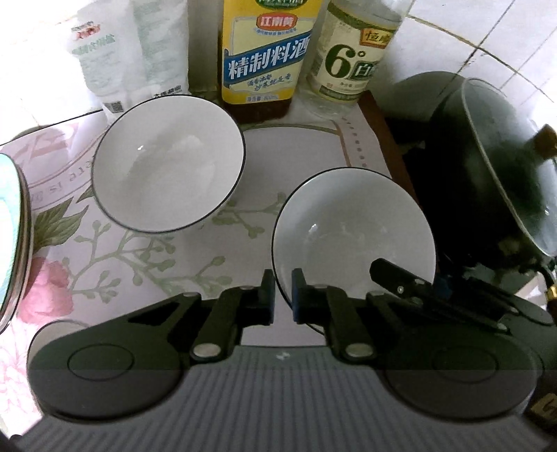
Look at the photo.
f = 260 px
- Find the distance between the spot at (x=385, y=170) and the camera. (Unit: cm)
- I'd estimate 25.7 centimeters.
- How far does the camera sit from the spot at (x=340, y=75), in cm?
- Its depth is about 22.1 centimeters.
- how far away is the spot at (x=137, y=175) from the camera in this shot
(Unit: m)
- Its depth is about 0.198 meters.
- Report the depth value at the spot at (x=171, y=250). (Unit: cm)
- It's roughly 19.7 centimeters from the lens.
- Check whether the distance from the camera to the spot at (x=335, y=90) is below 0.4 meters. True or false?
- true
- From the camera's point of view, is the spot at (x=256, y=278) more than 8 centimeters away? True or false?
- true
